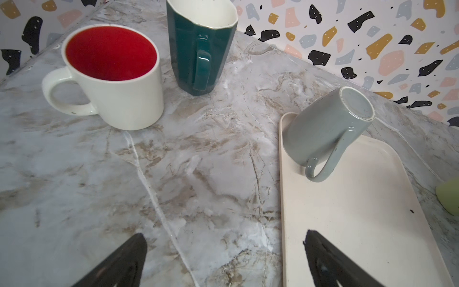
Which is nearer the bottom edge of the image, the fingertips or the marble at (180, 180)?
the fingertips
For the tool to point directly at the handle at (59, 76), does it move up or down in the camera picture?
up
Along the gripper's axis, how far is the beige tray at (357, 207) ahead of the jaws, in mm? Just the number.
127
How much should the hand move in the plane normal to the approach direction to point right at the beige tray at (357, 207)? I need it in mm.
209 right and 105 down
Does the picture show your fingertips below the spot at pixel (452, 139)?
yes
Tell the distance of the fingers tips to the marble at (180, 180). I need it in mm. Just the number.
125
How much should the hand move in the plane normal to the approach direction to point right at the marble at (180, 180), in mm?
58 left and 38 down
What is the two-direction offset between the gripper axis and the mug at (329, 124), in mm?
127 right and 23 up
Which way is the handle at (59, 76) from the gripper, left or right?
left
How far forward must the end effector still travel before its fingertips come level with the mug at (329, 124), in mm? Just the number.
129
